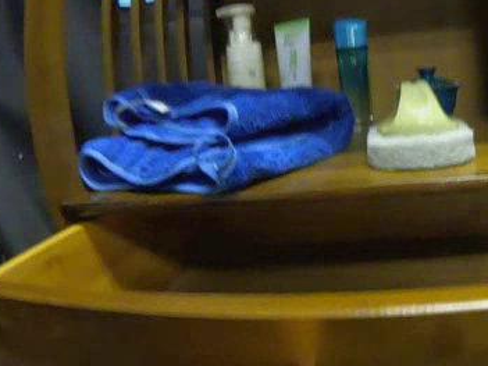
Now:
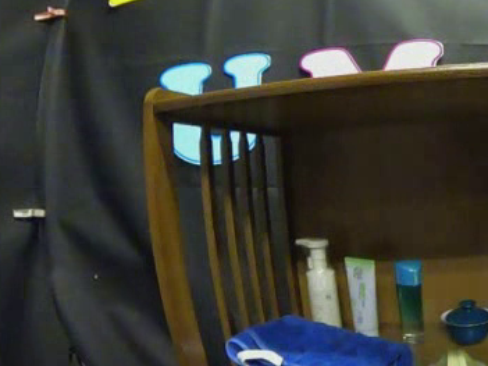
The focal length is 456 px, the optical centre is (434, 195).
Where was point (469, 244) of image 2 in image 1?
[428, 16]
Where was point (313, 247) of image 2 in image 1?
[235, 14]
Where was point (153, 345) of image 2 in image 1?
hidden
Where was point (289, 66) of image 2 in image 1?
out of view
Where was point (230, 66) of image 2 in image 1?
out of view
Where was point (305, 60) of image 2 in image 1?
out of view
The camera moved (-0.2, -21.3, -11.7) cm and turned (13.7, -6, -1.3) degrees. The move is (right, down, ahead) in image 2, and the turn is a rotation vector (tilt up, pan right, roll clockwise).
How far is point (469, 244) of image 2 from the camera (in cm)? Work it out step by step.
In image 1: (428, 16)
Lens distortion: too large to triangulate
Depth ≈ 71.4 cm
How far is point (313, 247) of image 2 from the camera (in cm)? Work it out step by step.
In image 1: (235, 14)
Lens distortion: too large to triangulate
Depth ≈ 63.7 cm
